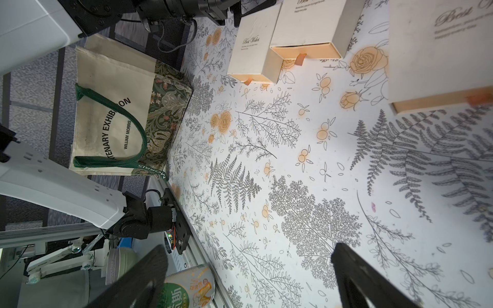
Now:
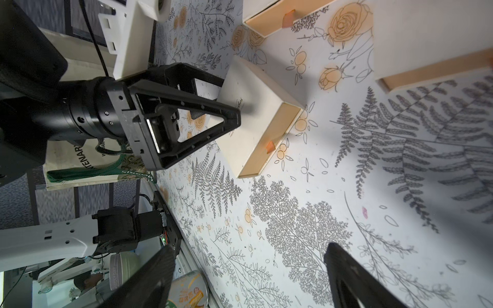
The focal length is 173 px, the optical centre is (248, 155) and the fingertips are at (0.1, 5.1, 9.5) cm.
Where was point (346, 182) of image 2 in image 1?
[359, 182]
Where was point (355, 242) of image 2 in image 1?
[364, 231]
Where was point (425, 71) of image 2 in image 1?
[426, 100]
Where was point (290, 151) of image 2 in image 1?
[310, 156]
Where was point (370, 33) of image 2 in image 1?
[384, 70]
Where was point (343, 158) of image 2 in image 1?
[357, 163]
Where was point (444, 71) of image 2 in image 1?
[438, 102]
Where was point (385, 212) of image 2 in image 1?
[390, 206]
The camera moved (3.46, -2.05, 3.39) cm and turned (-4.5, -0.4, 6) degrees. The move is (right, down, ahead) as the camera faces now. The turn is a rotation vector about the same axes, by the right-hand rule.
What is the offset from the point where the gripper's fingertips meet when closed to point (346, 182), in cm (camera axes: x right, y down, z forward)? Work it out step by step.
Same point in image 1: (359, 182)
Lens distortion: small
Corrected for the turn = (359, 182) rotated by (4.5, 0.4, -6) degrees = (361, 157)
Parallax in y = 157 - 182 = -25 px
Pixels from centre = 157 - 155 = 2 px
Depth = (focal length · move down - pixels from centre · move ahead) / parallax = (173 · (-2.05) - 2 · 3.39) / (-25) = (-354.65 - 6.78) / (-25) = -361.43 / (-25) = 14.5 cm
Right of the camera ≈ 8.2 cm
Down from the camera ≈ 2.1 cm
From the fingertips = (right, down, depth) - fingertips = (8.2, 2.1, 14.5) - (0.1, 5.1, 9.5) = (8.1, -3.0, 5.0) cm
Between the fingers? no
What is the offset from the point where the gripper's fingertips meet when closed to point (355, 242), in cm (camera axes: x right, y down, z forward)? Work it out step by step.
Same point in image 1: (364, 231)
Lens distortion: small
Corrected for the turn = (364, 231) rotated by (4.5, 0.4, -6) degrees = (369, 204)
Parallax in y = 204 - 242 = -38 px
Pixels from centre = 204 - 155 = 49 px
Depth = (focal length · move down - pixels from centre · move ahead) / parallax = (173 · (-2.05) - 49 · 3.39) / (-38) = (-354.65 - 166.11) / (-38) = -520.76 / (-38) = 13.7 cm
Right of the camera ≈ 8.5 cm
Down from the camera ≈ 6.4 cm
From the fingertips = (right, down, depth) - fingertips = (8.5, 6.4, 13.7) - (0.1, 5.1, 9.5) = (8.4, 1.3, 4.2) cm
Between the fingers? no
